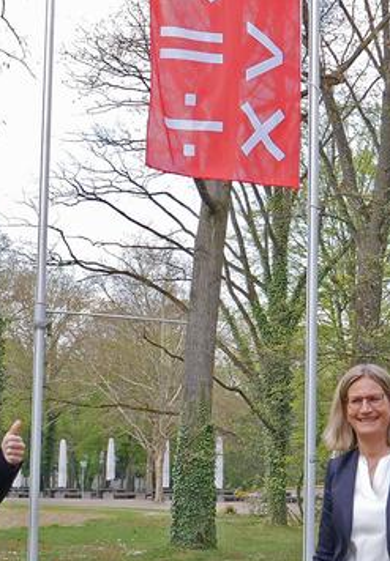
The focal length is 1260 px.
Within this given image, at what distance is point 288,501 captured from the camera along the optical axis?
106ft

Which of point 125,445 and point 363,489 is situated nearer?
point 363,489

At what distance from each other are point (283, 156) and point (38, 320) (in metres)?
2.73

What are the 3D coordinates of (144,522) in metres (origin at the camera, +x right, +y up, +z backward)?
(-1.30, -6.26, -32.21)

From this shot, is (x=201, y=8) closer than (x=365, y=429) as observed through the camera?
No

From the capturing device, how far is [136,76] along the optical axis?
77.5 ft

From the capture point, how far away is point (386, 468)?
4.38 meters

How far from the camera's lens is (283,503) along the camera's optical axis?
29.9 meters

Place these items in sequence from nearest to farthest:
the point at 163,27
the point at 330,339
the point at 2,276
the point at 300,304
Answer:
the point at 163,27 < the point at 330,339 < the point at 300,304 < the point at 2,276

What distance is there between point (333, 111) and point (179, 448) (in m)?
6.44

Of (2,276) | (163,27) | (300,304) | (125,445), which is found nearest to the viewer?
(163,27)

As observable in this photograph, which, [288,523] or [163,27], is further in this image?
[288,523]

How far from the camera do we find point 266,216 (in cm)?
2865

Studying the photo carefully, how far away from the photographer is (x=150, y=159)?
8.77 m

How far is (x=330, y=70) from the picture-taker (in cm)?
2280

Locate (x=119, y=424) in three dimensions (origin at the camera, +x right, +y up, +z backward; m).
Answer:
(-3.02, -5.75, -49.71)

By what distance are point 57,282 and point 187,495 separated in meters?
17.1

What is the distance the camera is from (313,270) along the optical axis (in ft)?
31.6

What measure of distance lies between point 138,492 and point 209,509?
45.4 metres

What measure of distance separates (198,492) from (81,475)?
45.1m

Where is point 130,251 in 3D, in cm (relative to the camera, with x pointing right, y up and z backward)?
(-126, 56, -2432)

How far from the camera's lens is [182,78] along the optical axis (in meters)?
8.96

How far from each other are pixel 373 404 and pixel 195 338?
1721cm
